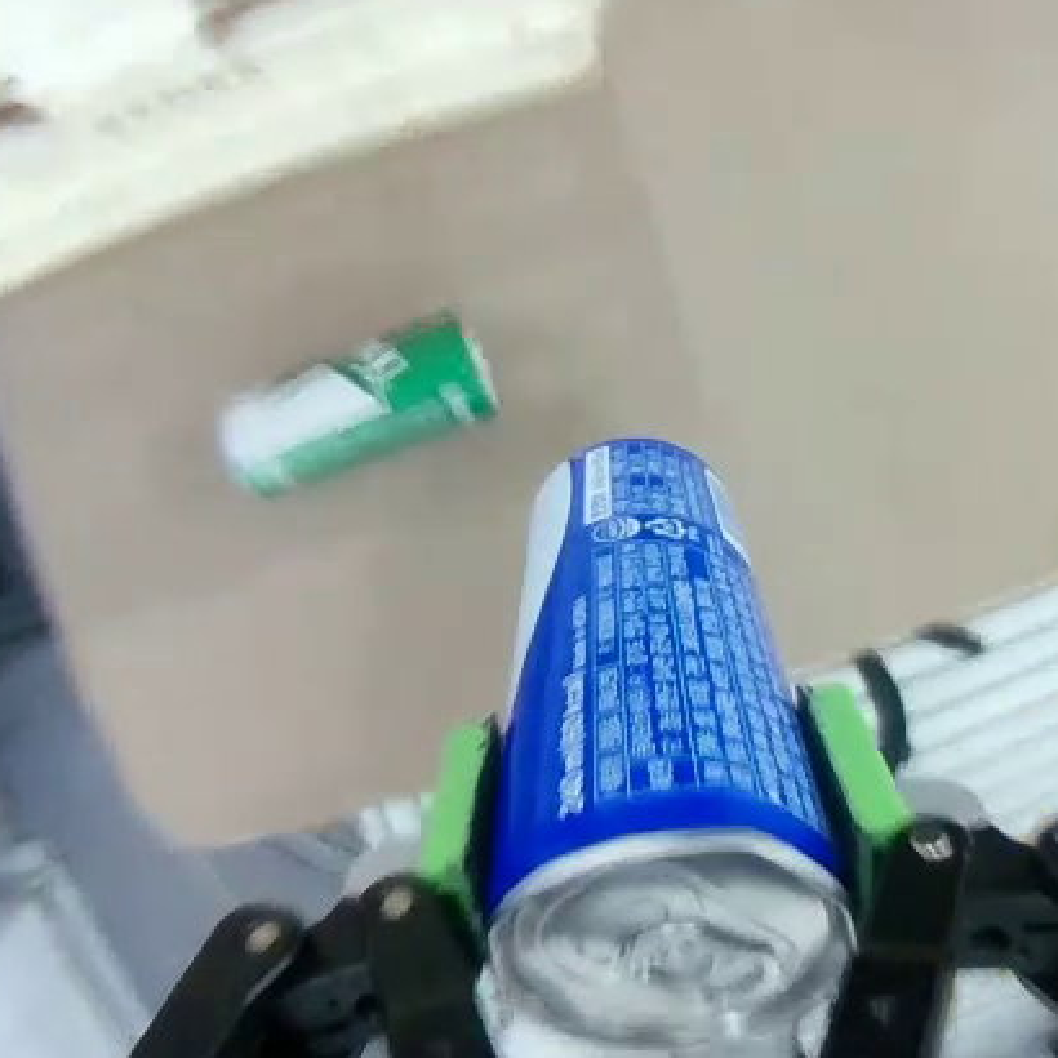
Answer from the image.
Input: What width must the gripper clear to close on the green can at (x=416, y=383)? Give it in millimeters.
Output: 51 millimeters
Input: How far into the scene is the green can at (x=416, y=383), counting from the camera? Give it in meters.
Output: 0.430 meters
